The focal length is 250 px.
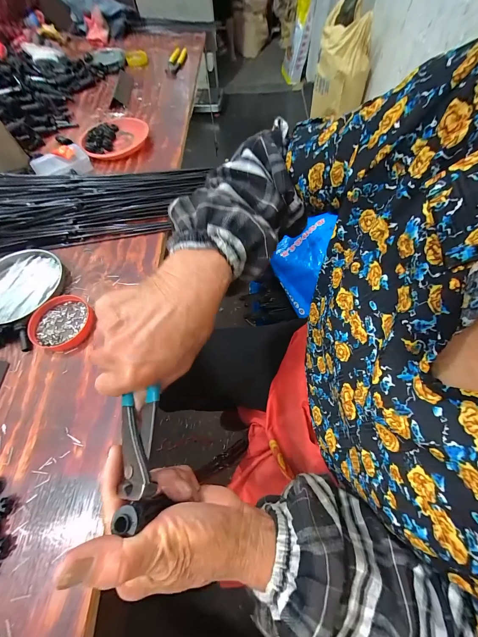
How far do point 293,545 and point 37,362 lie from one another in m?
0.360

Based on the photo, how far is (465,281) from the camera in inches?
5.18

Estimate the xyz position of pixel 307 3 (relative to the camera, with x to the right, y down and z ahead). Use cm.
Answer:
(46.0, -210.7, 167.2)

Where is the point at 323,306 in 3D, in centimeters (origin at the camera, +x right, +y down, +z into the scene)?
(9.0, -1.3, 26.4)

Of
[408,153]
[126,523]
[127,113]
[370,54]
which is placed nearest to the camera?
[126,523]

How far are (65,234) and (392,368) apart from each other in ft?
1.690

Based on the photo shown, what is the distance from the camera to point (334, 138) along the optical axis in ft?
0.703

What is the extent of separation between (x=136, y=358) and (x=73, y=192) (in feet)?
1.382

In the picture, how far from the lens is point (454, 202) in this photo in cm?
14.7

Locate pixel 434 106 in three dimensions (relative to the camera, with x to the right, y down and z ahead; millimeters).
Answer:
(121, -132, 156)

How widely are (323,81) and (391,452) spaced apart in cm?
159.9

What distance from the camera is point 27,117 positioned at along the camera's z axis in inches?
24.19

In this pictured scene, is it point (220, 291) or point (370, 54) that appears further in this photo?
point (370, 54)

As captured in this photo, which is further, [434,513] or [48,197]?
[48,197]

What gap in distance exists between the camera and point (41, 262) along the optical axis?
0.411 m

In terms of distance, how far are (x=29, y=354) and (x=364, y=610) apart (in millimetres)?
440

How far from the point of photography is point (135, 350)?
0.170 metres

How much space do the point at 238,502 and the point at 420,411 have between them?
0.514 ft

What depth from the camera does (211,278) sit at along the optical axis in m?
0.194

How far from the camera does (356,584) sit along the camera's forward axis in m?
0.182

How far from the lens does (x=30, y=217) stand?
425 millimetres

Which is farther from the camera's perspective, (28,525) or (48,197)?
(48,197)

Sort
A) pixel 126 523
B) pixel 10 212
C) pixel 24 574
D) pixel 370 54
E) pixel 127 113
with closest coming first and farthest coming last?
pixel 126 523, pixel 24 574, pixel 10 212, pixel 127 113, pixel 370 54
